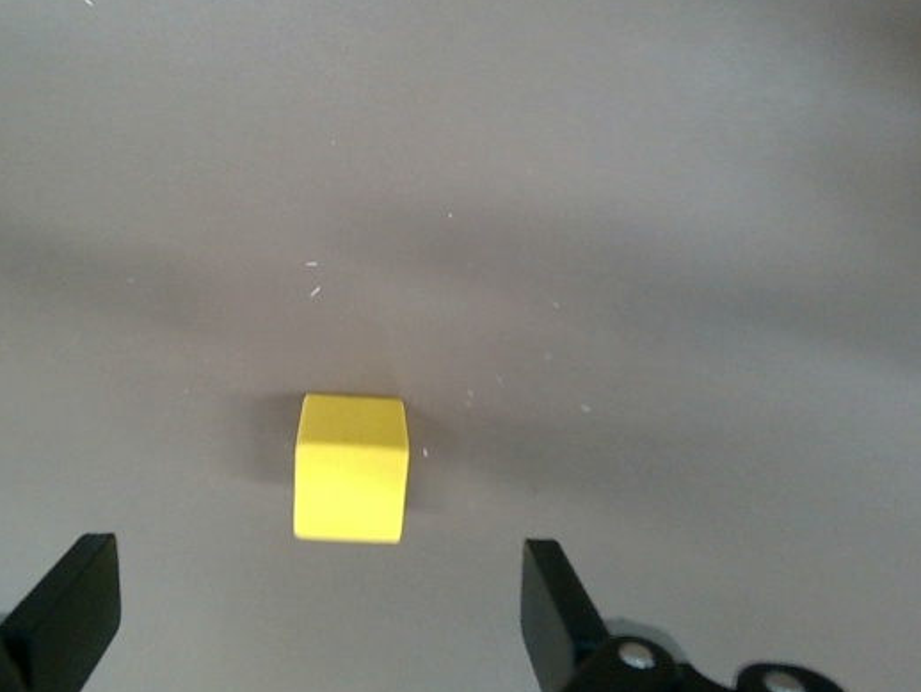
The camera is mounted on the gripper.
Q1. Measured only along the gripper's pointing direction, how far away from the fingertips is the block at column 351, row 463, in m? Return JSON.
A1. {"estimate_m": 0.133}

